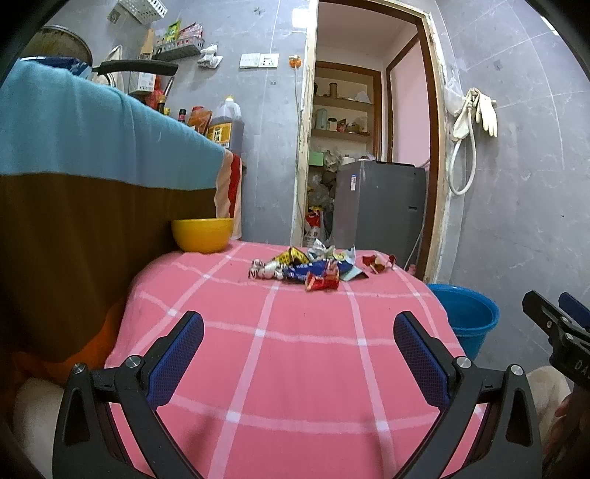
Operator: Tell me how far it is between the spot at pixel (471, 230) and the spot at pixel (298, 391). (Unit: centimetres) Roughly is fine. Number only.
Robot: 112
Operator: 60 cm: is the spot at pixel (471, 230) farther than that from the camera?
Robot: Yes.
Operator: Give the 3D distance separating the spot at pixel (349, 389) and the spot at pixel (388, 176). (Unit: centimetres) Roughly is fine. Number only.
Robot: 133
